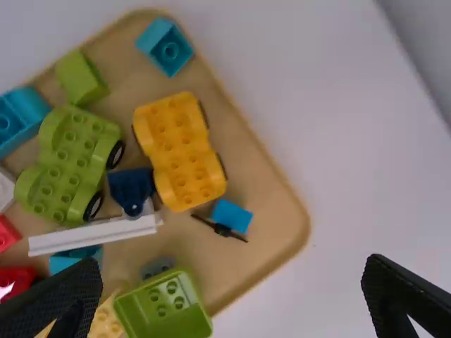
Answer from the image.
[request] Approach-axis distance from fingertips to the tan tray located at 227,265, please. In cm, please. Round it. Reply in plain English.
[reply] About 14 centimetres along the axis.
[request] Given the gripper's current pointing direction, how far ahead of the fingertips is the red block located at 10,236 in cm? Round it. Reply in plain English.
[reply] I'd say 12 centimetres.
[request] Must the jaws be moved left so they line up with the red block located at 10,236? (yes/no)
[reply] Yes.
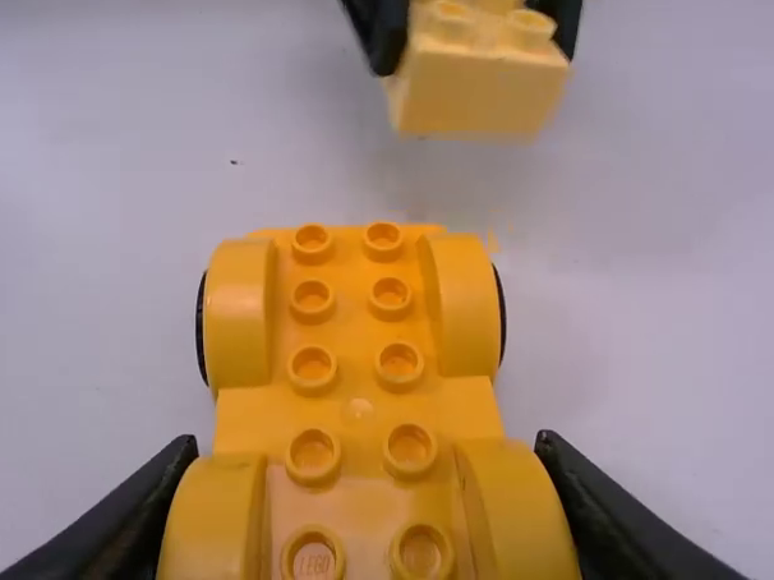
[request] Approach-axis distance from fingertips to the small yellow plastic block located at 483,69, please. In cm, please. Round it. Reply in plain English.
[reply] About 4 centimetres along the axis.
[request] Must the jaws be moved left so they line up with the small yellow plastic block located at 483,69? (yes/no)
[reply] No.
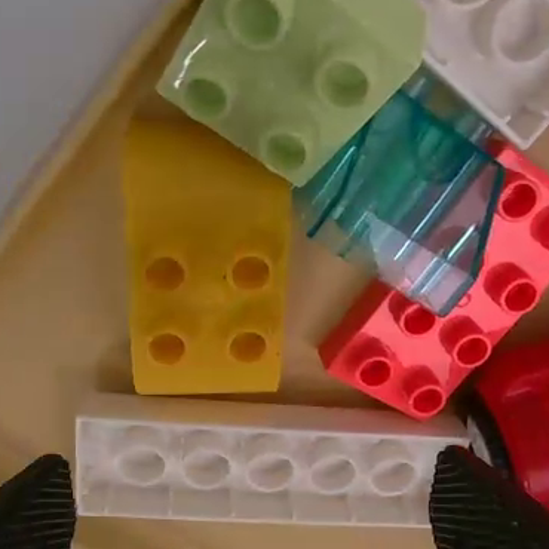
[request] Approach-axis distance from fingertips to the small yellow block located at 206,211, please. In cm, please. Round it. Reply in plain English.
[reply] About 4 centimetres along the axis.
